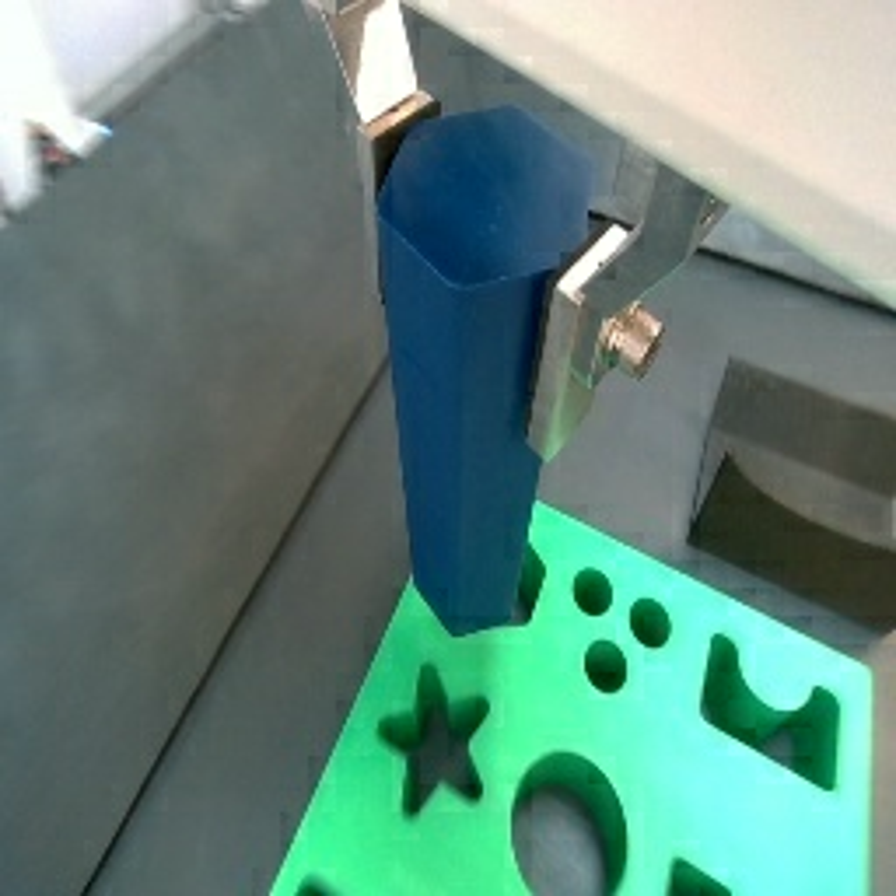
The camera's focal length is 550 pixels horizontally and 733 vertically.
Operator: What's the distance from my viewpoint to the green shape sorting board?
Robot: 25.9 cm
